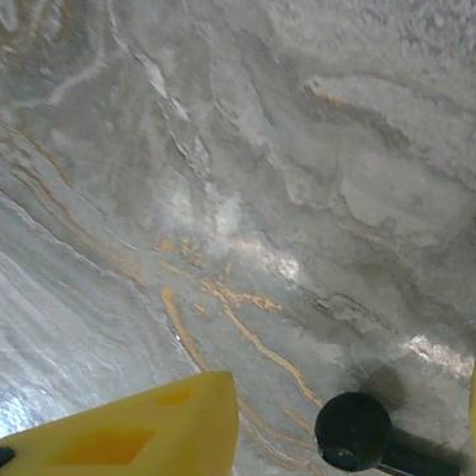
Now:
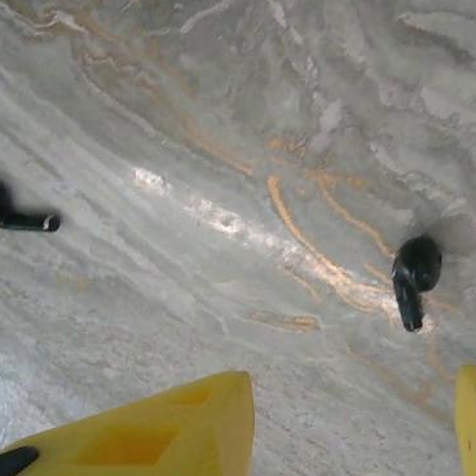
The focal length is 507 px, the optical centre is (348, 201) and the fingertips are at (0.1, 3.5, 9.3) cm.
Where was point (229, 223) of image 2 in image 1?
[123, 339]
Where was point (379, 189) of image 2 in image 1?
[295, 314]
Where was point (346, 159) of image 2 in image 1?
[250, 272]
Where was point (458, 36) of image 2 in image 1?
[387, 110]
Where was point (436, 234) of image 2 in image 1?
[376, 385]
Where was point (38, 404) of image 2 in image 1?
out of view
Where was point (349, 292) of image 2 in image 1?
[269, 442]
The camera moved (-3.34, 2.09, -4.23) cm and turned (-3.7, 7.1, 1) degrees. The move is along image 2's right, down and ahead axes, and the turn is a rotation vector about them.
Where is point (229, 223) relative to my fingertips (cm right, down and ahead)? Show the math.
Match in image 1: (123, 339)
Lens distortion: small
Without the rotation = (123, 339) rotated by (3.7, -7.1, -1) degrees = (50, 317)
Disparity in x = 50 - 229 = -179 px
Pixels from centre = 50 - 348 = -298 px
Depth = (focal length × move right - pixels from centre × move ahead) / disparity = (507 × (-3.34) - (-298) × (-4.23)) / (-179) = (-1693.38 - 1260.54) / (-179) = -2953.92 / (-179) = 16.5 cm
Right of the camera = (x - centre x) × depth / focal length = (229 - 348) × 16.5 / 507 = -3.9 cm
Down from the camera = (y - centre y) × depth / focal length = (223 - 201) × 16.5 / 507 = 0.7 cm
From the fingertips = (right, down, depth) - fingertips = (-3.9, 0.7, 16.5) - (0.1, 3.5, 9.3) = (-4.0, -2.8, 7.2) cm
If I closed now, would that point be between the fingertips? no
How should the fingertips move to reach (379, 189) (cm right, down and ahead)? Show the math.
Match in image 1: (295, 314)
Lens distortion: small
Without the rotation = (295, 314) rotated by (3.7, -7.1, -1) degrees = (233, 283)
Disparity in x = 233 - 379 = -146 px
Pixels from centre = 233 - 348 = -115 px
Depth = (focal length × move right - pixels from centre × move ahead) / disparity = (507 × (-3.34) - (-115) × (-4.23)) / (-146) = (-1693.38 - 486.45) / (-146) = -2179.83 / (-146) = 14.9 cm
Right of the camera = (x - centre x) × depth / focal length = (379 - 348) × 14.9 / 507 = 0.9 cm
Down from the camera = (y - centre y) × depth / focal length = (189 - 201) × 14.9 / 507 = -0.4 cm
From the fingertips = (right, down, depth) - fingertips = (0.9, -0.4, 14.9) - (0.1, 3.5, 9.3) = (0.8, -3.9, 5.6) cm
If I closed now, would that point be between the fingertips? no
